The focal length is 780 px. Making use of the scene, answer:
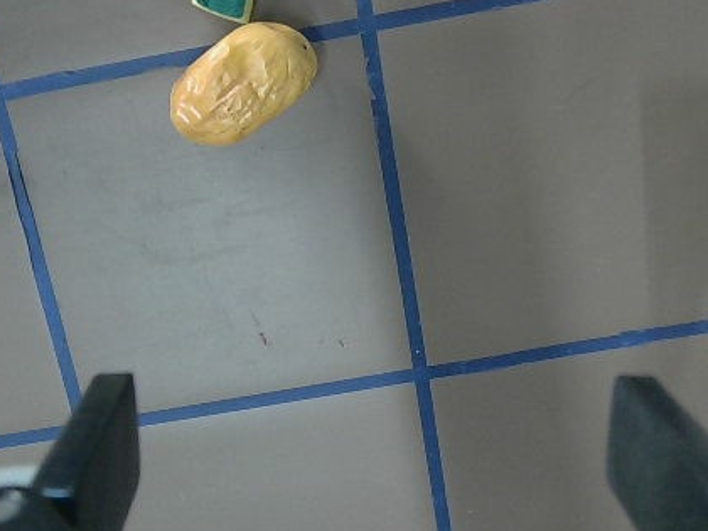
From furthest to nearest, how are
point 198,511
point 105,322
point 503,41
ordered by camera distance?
point 198,511 → point 105,322 → point 503,41

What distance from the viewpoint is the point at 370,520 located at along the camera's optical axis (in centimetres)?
55.7

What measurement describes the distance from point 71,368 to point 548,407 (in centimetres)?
32.1

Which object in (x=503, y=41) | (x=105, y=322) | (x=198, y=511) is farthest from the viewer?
(x=198, y=511)

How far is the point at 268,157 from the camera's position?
0.49m

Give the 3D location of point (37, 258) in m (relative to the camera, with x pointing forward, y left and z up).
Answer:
(0.505, 0.208, 0.004)

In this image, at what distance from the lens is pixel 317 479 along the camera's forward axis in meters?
0.55

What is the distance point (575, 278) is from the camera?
0.52 metres

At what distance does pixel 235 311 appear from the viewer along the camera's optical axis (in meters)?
0.52

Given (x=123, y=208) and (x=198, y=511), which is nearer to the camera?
(x=123, y=208)

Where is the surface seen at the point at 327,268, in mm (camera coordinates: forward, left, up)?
(513, 17, -2)

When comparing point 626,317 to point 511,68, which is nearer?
point 511,68

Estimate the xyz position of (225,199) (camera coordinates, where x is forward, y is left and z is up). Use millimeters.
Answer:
(500, 84, 43)

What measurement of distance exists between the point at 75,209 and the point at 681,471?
0.45 meters

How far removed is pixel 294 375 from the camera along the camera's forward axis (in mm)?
531

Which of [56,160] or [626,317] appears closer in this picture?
[56,160]

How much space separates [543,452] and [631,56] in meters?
0.26

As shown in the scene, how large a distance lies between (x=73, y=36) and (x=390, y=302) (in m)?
0.27

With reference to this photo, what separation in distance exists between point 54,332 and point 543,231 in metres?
0.33

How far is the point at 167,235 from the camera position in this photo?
19.86 inches

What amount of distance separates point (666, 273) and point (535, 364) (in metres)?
0.10

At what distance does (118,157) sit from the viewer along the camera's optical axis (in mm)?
491

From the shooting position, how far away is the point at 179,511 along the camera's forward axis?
0.55m
